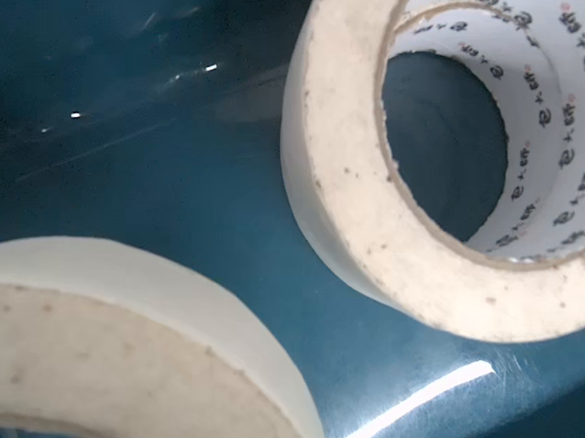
### Which object lies further away from the lens, the surface at column 55, row 105 or the surface at column 459, row 267? Reply in plain English.
Between the surface at column 55, row 105 and the surface at column 459, row 267, the more distant from the lens is the surface at column 55, row 105.

### Which one's nearer, the surface at column 36, row 345 or the surface at column 517, row 87? Reply in plain English.
Between the surface at column 36, row 345 and the surface at column 517, row 87, the one more in the foreground is the surface at column 36, row 345.

### please estimate depth for the surface at column 256, row 259
Use centimetres. Reply in plain English.
The distance from the camera to the surface at column 256, row 259 is 18.4 cm.

### Guess how far the surface at column 332, row 167 is from the lens. Use centimetres. Reply in plain English.
In camera coordinates, the surface at column 332, row 167 has a depth of 11.2 cm.

### If I'm looking through this camera, how far away is the surface at column 353, row 223 in centimetres? Reply in plain English.
The z-distance from the camera to the surface at column 353, row 223 is 11.2 cm.

